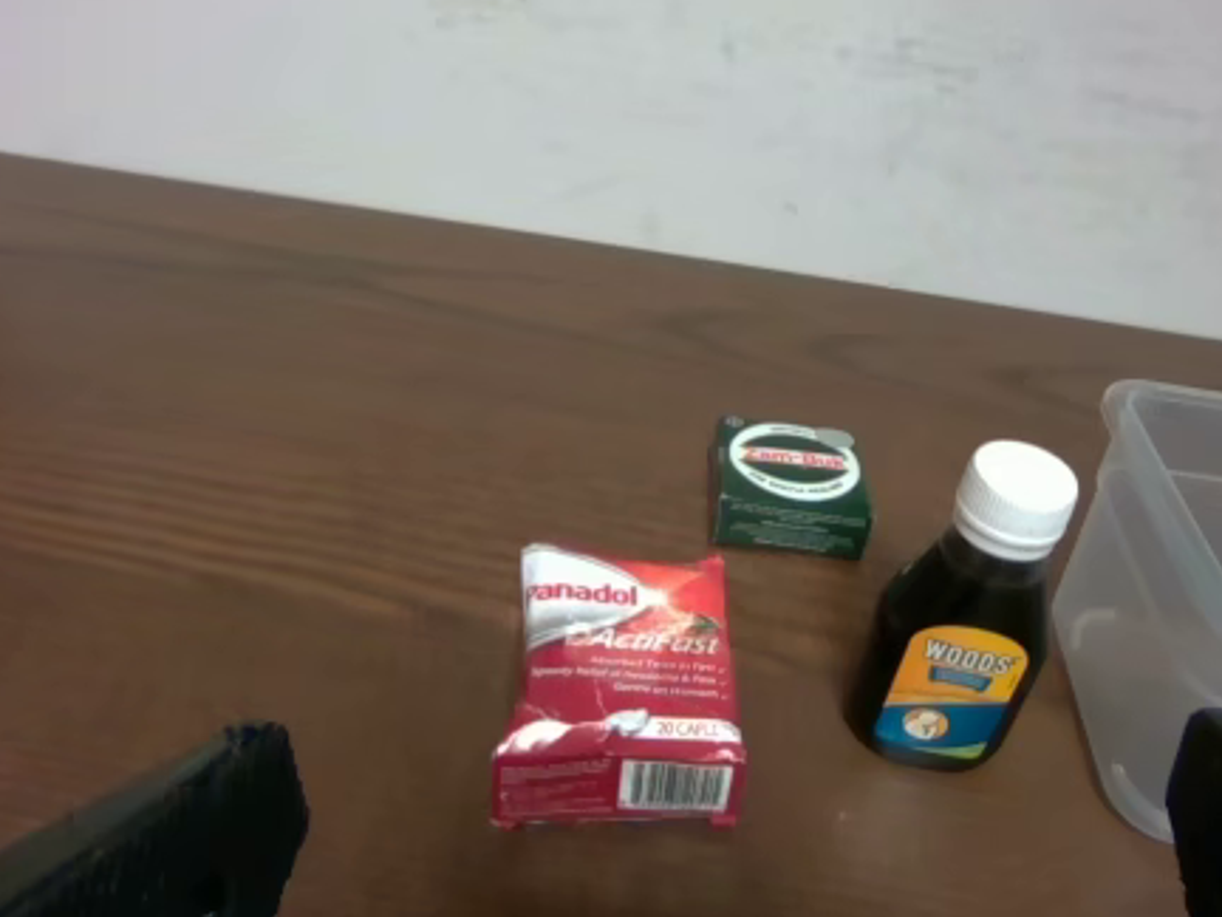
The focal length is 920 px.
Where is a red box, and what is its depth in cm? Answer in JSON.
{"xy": [623, 689], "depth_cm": 26.0}
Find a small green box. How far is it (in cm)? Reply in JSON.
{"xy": [790, 482], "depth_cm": 37.4}
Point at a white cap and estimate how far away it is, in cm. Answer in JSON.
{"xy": [1019, 496], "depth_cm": 23.9}
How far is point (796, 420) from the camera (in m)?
0.47
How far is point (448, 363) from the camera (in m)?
0.47
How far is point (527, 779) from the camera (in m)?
0.25
